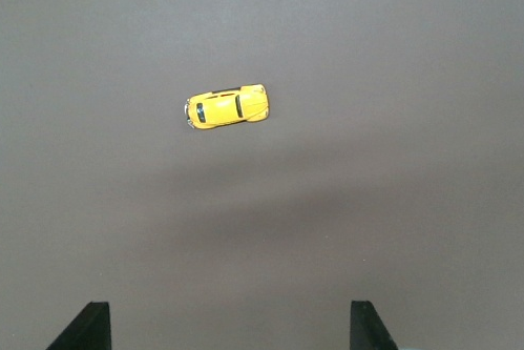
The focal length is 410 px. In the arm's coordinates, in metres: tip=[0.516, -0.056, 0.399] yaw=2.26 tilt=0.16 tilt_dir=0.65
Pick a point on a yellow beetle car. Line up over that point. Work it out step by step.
Yellow beetle car: pixel (219, 107)
Going straight down, the gripper lands at: (251, 127)
Error right in the image ≈ -0.038 m
Error up in the image ≈ 0.031 m
Image right, in the arm's axes = (cos(yaw), sin(yaw)) = (cos(2.26), sin(2.26)) = (-0.636, 0.772)
Image up, in the arm's axes = (-sin(yaw), cos(yaw)) = (-0.772, -0.636)
Move = error right * image right + error up * image up = -0.038 * (-0.636, 0.772) + 0.031 * (-0.772, -0.636) = (0.000, -0.049) m
New position = tip + move = (0.516, -0.056) + (0.000, -0.049) = (0.516, -0.105) m
Length of the move = sqrt(0.000^2 + (-0.049)^2) = 0.049 m
Lined up already (within 0.02 m)? 0.049 >= 0.02, so no
